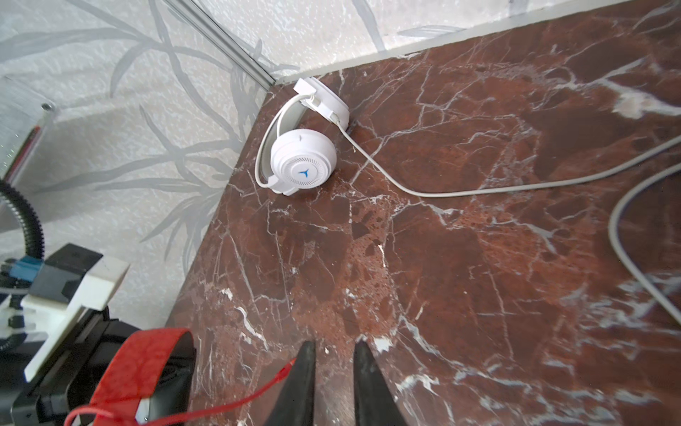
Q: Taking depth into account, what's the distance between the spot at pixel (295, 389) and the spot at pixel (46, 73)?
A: Roughly 70.5 centimeters in a straight line.
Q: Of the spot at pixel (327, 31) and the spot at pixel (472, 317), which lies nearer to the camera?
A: The spot at pixel (472, 317) is nearer the lens.
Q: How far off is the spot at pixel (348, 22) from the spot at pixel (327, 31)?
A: Roughly 5.6 centimeters.
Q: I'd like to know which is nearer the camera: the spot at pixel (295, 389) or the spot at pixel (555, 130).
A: I'd say the spot at pixel (295, 389).
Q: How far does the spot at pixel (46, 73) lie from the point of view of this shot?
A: Depth: 44.5 centimeters.
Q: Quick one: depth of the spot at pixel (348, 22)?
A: Close to 42.2 centimeters.
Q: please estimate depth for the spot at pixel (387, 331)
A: It's about 26.1 centimeters away.
